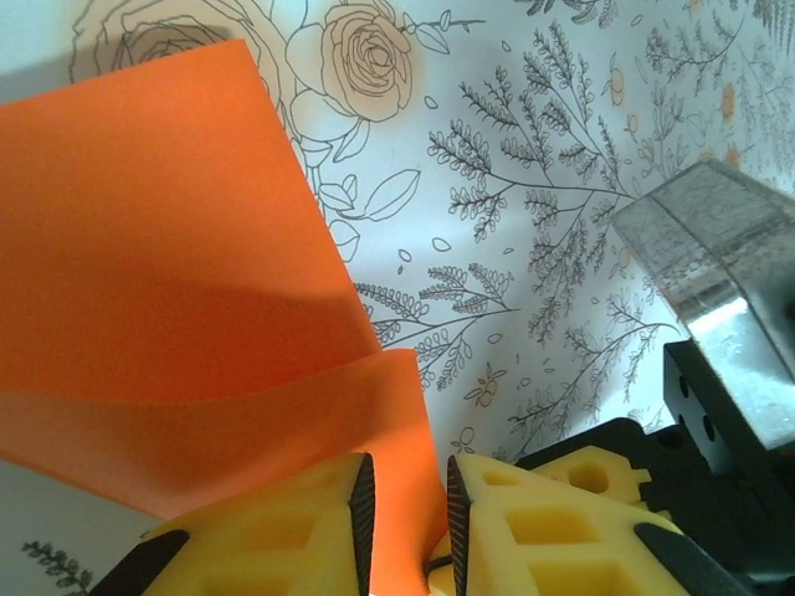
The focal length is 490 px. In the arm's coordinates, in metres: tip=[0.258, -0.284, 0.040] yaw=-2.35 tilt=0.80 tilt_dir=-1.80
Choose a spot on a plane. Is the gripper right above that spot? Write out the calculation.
Plane: at (174, 248)
Where the gripper would land: (345, 444)
Gap right in the picture ≈ -0.035 m
Gap up in the picture ≈ 0.044 m
Picture right, in the arm's axes = (cos(yaw), sin(yaw)) = (cos(-2.35), sin(-2.35)) = (-0.703, -0.711)
Picture up, in the arm's axes = (-sin(yaw), cos(yaw)) = (0.711, -0.703)
Move = gap right * picture right + gap up * picture up = -0.035 * (-0.703, -0.711) + 0.044 * (0.711, -0.703) = (0.056, -0.006) m
Target = tip + move = (0.258, -0.284) + (0.056, -0.006) = (0.314, -0.290) m
Distance to move = sqrt(0.056^2 + (-0.006)^2) = 0.056 m
Lined up (within 0.02 m)? 0.056 >= 0.02, so no
